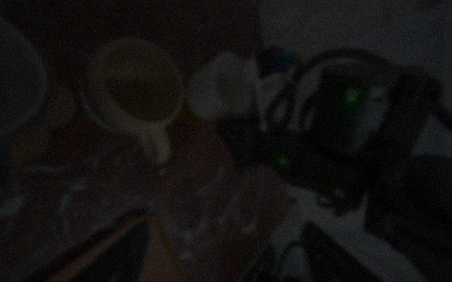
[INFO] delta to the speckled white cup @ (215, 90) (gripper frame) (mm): left by 12, up by 46, forward by 172
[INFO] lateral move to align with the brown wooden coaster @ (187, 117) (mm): left by 67
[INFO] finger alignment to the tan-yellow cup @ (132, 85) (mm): left by 136, up by 50
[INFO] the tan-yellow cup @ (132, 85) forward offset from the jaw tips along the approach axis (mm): 186
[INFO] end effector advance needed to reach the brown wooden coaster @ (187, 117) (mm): 223
